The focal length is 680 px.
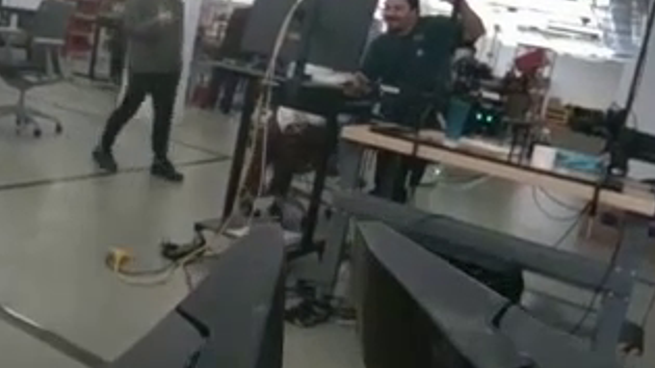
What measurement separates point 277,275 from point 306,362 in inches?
103.95

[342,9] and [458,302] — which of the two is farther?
[342,9]

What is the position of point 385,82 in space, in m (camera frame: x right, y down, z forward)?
(0.279, -0.513, 3.405)

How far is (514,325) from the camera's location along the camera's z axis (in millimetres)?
73

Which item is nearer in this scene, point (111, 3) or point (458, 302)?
point (458, 302)

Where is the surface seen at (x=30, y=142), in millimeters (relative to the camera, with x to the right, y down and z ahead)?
(-2220, -305, 4809)

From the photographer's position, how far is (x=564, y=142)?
3071 mm

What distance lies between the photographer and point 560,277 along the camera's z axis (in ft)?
9.060

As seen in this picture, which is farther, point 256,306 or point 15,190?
point 15,190

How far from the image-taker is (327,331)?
2962 mm

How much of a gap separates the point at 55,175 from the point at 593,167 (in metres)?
3.077

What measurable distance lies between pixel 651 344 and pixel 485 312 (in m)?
3.973

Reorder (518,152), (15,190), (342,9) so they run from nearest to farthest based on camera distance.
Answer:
(518,152), (342,9), (15,190)

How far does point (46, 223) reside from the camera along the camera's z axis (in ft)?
10.915

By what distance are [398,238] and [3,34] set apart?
217.88 inches

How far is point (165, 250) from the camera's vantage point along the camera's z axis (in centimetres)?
334.5

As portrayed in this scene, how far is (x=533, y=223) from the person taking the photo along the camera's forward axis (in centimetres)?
375.6

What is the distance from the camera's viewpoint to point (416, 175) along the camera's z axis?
3.179m

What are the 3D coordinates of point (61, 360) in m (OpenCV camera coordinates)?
(-0.885, 0.585, 2.197)

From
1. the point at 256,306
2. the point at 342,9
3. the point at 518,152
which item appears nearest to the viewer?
the point at 256,306

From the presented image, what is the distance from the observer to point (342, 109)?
10.695 ft

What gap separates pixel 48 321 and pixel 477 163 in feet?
5.652

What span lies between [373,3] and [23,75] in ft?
10.105
